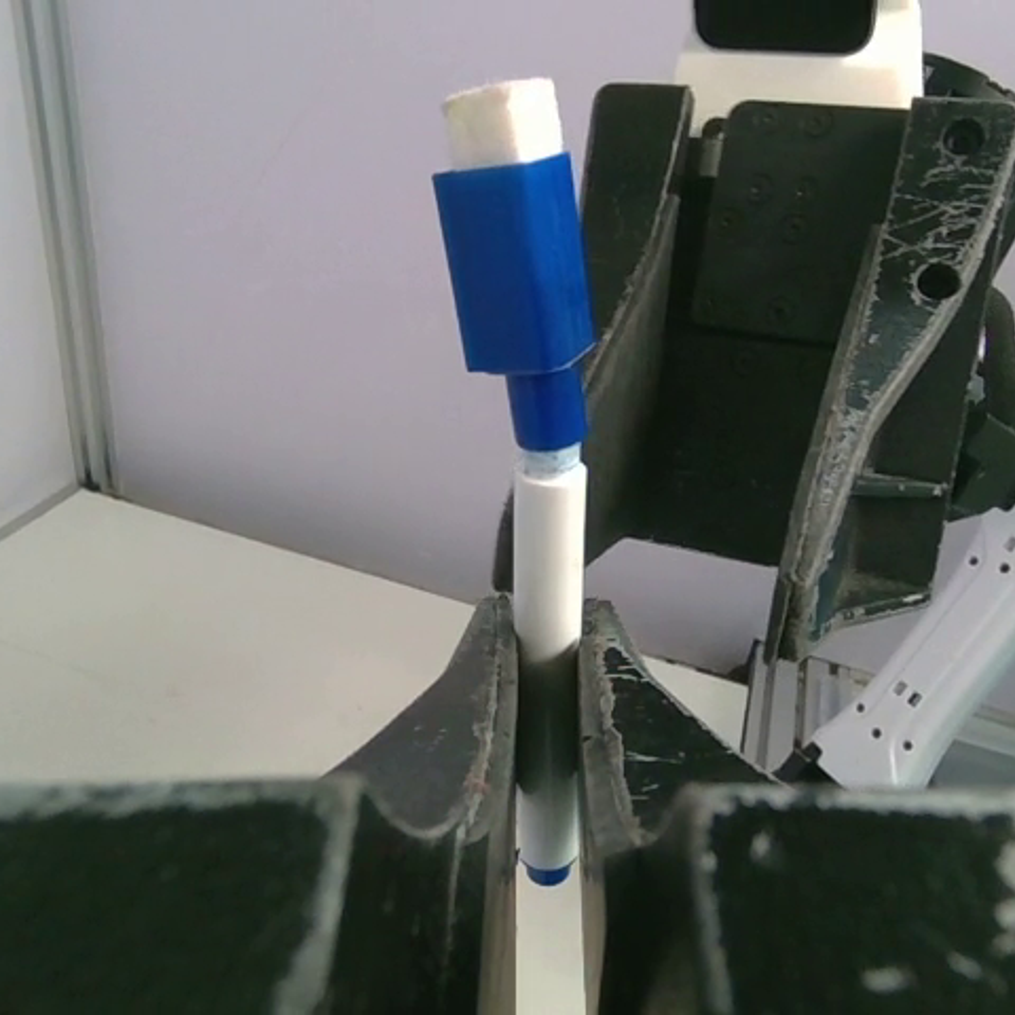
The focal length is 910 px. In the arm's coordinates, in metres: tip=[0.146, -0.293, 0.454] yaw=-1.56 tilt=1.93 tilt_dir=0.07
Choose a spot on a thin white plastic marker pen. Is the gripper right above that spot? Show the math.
Thin white plastic marker pen: at (504, 195)
Going straight down, the gripper lands: below the picture
Offset right in the picture ≈ -0.014 m
Offset up in the picture ≈ -0.025 m, ignoring height (the point only appears above the landing spot because of the viewpoint)
Picture right, in the arm's axes = (cos(yaw), sin(yaw)) = (cos(-1.56), sin(-1.56)) = (0.011, -1.000)
Picture up, in the arm's axes = (-sin(yaw), cos(yaw)) = (1.000, 0.011)
Move = offset right × picture right + offset up × picture up = -0.014 × (0.011, -1.000) + (-0.025) × (1.000, 0.011) = (-0.025, 0.014) m
Target = tip + move = (0.146, -0.293) + (-0.025, 0.014) = (0.121, -0.279) m
Distance to move = √((-0.025)² + 0.014²) = 0.029 m
Lined up (within 0.02 m)? 0.029 ≥ 0.02, so no
